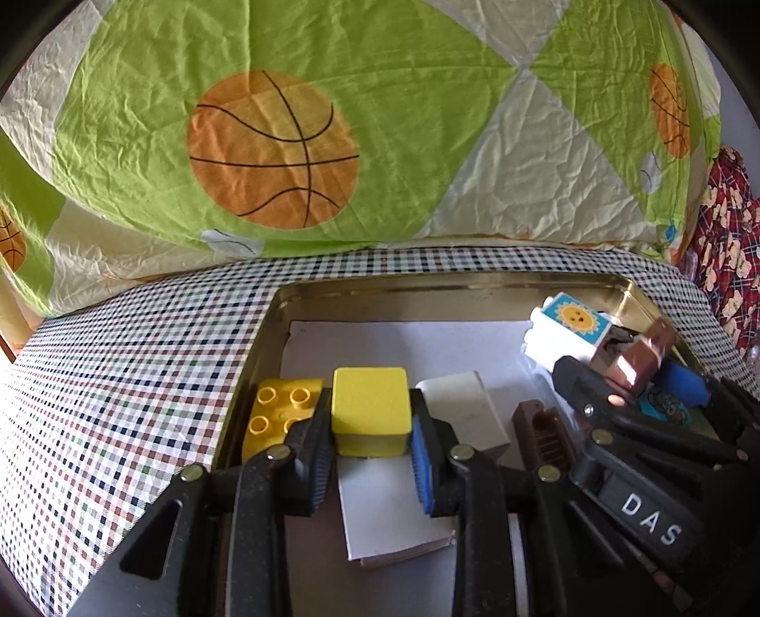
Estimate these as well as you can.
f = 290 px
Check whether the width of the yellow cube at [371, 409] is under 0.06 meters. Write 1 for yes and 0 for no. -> 1
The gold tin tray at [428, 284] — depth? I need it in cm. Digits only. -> 18.7
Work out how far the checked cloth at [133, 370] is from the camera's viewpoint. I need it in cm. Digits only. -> 19.5
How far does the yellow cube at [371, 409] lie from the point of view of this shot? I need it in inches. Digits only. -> 4.0
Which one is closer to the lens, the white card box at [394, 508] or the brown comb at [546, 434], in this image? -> white card box
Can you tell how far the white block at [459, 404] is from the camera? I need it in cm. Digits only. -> 13.5
